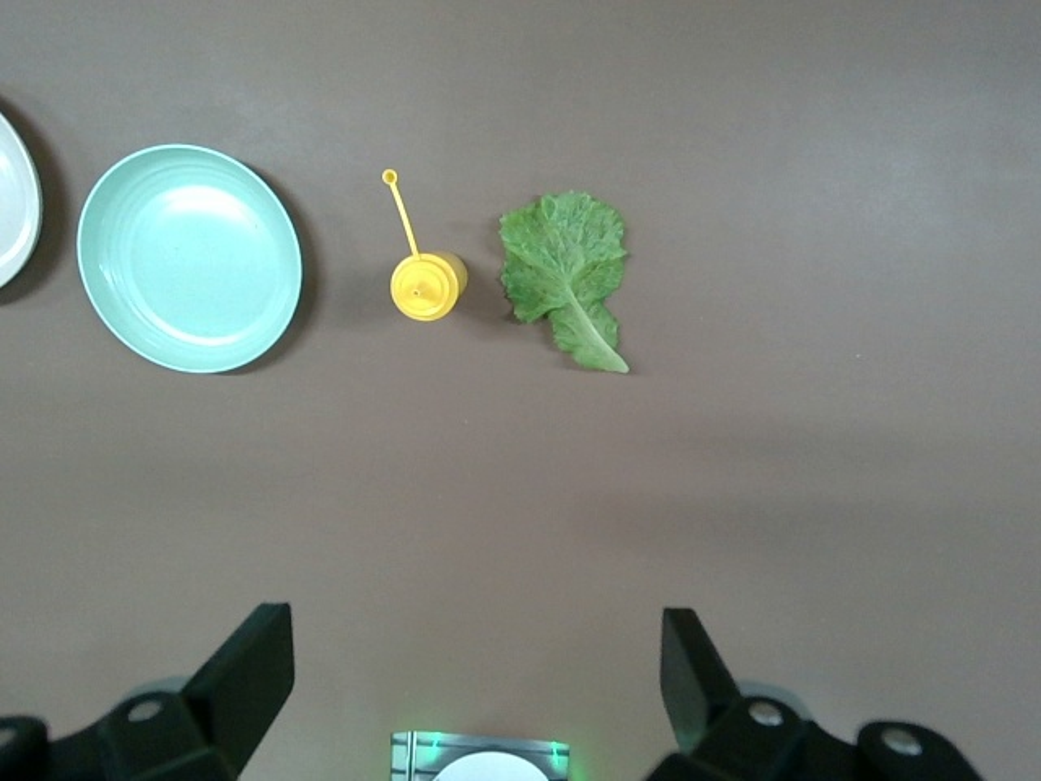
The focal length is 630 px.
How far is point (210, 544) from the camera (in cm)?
64.1
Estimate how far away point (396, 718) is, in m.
0.686
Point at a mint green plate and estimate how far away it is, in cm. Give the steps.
Position in the image: (186, 243)
Edges: (190, 145), (190, 371)
Span in the image = 371 - 145 = 226 px
True span: about 19.8 cm
Distance from the camera = focal length * true span / span in the image = 630 * 19.8 / 226 = 55.2 cm
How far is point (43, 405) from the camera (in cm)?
61.0
